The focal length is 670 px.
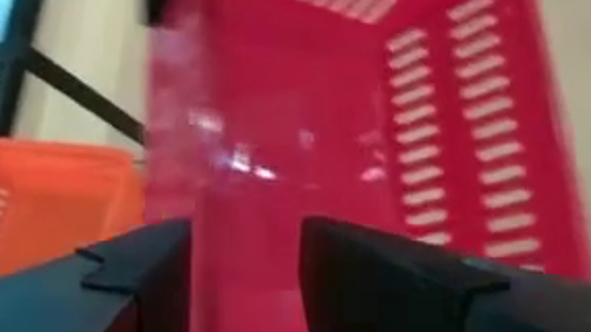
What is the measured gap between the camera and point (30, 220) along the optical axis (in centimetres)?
41.8

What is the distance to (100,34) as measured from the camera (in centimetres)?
54.9

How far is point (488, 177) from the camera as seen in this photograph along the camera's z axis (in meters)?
0.22

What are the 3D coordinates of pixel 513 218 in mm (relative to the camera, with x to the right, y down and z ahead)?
(63, 15, 212)

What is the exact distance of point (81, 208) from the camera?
41.5 cm

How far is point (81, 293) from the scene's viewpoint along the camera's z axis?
6.2 cm

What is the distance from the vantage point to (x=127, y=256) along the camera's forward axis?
0.255ft

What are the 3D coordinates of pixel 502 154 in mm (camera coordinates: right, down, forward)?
(61, -4, 216)

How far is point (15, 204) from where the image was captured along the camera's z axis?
0.41 m

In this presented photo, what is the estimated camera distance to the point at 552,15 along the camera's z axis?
40.2 centimetres

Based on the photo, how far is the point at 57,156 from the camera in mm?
366
